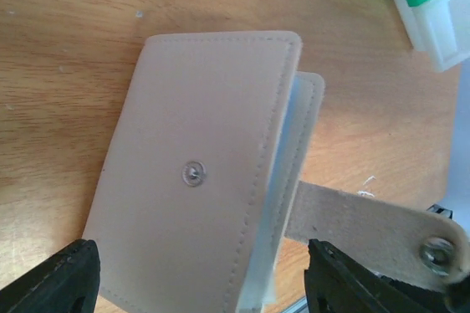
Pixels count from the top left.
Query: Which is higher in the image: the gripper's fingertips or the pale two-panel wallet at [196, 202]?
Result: the pale two-panel wallet at [196, 202]
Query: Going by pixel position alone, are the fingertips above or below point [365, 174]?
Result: below
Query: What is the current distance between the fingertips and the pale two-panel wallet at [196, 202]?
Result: 21 mm
